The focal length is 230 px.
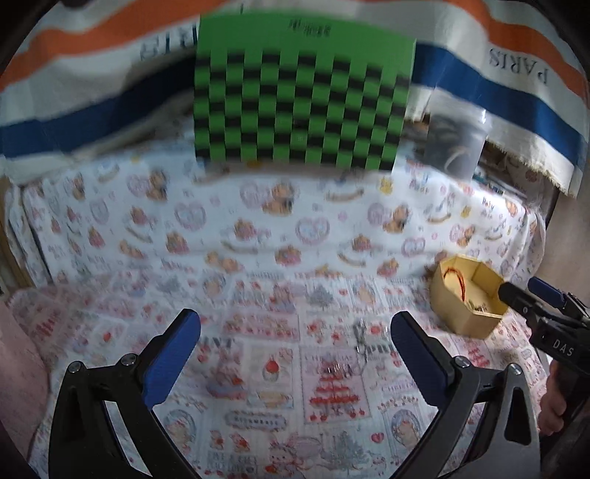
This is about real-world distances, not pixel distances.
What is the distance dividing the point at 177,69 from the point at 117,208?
17.7 centimetres

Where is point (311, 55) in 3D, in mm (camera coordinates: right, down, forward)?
(13, -140, 123)

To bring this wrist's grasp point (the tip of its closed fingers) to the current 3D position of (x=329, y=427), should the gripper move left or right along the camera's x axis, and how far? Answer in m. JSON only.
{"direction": "right", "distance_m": 0.027}

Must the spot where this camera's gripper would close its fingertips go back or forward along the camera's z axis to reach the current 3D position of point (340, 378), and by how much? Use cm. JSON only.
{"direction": "forward", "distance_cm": 3.5}

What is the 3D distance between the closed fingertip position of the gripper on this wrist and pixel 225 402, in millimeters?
98

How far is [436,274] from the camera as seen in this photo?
251 millimetres

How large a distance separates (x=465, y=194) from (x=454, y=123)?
0.293ft

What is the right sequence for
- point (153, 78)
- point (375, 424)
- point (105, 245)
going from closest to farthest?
1. point (375, 424)
2. point (153, 78)
3. point (105, 245)

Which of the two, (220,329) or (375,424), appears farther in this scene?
(220,329)

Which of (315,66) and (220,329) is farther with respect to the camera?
(220,329)

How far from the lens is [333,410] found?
0.459ft

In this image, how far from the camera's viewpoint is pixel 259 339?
7.51 inches

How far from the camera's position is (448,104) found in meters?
0.183

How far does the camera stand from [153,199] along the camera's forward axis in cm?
20.8

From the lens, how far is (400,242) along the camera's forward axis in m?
0.253

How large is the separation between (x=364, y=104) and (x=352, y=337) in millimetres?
209

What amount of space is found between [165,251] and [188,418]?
0.193 meters

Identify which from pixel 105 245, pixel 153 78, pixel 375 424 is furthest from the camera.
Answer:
pixel 105 245

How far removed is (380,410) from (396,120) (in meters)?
0.239

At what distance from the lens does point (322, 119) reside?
0.156m

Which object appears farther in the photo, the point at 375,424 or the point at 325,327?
the point at 325,327

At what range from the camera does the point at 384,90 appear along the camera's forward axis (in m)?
0.139

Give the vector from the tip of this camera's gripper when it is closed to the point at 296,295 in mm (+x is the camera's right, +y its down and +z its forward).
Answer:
(3, 19, 114)

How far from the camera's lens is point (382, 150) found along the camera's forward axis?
172 millimetres

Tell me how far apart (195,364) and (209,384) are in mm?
22

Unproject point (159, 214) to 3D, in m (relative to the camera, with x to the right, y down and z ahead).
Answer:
(-0.149, -0.035, 0.218)

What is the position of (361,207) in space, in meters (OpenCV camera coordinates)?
(0.071, -0.040, 0.228)
